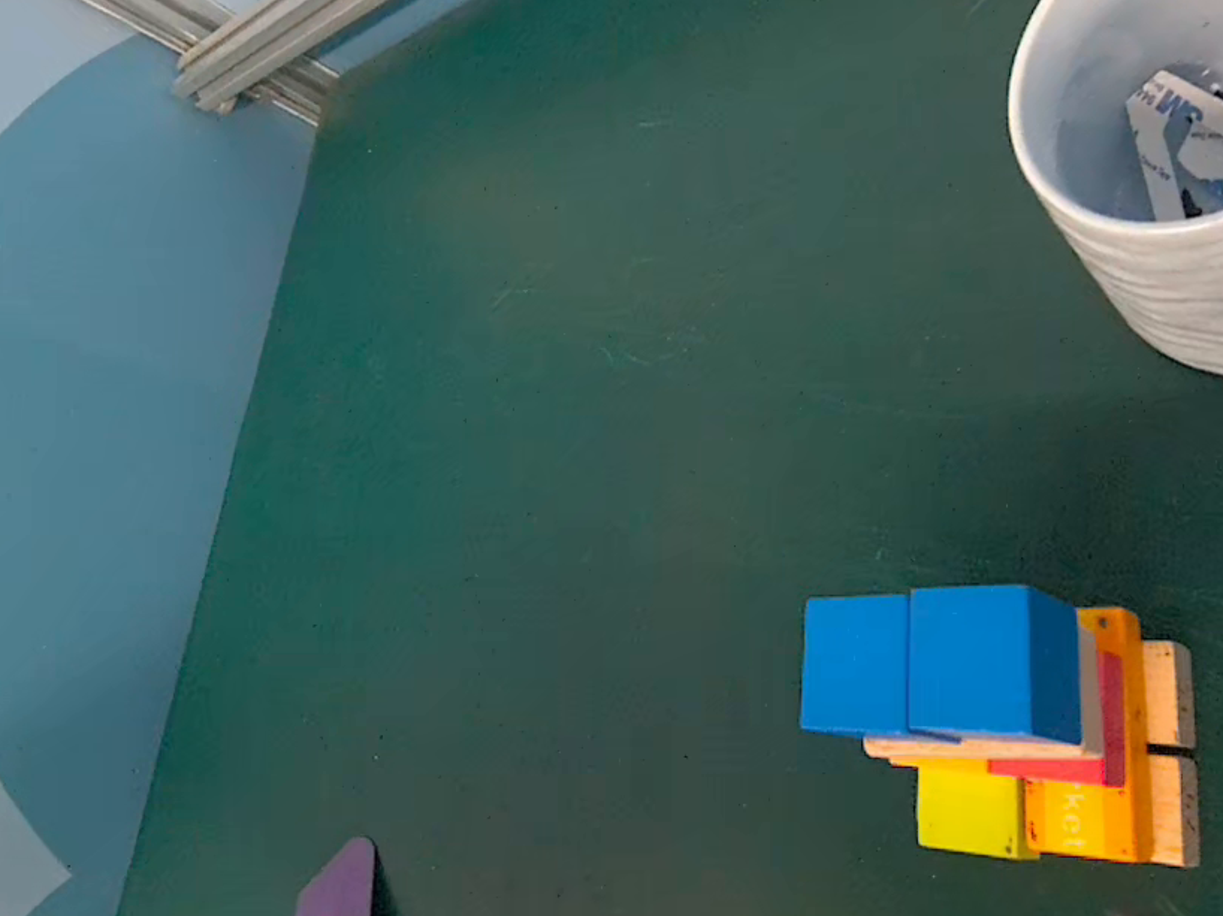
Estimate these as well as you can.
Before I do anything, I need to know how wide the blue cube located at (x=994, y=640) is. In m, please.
0.038 metres wide.
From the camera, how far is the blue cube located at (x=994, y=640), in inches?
I'd estimate 8.6 inches.
